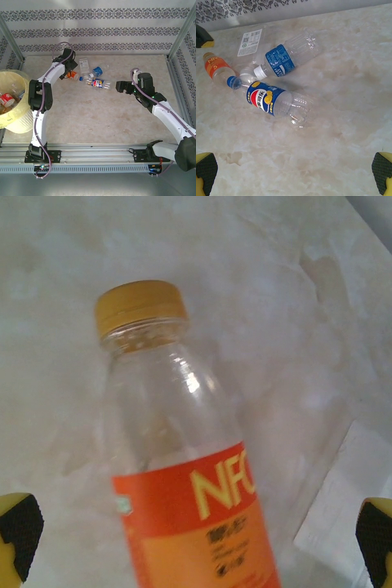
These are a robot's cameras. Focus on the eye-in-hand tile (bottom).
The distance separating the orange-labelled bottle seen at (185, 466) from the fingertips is 2.1 cm.
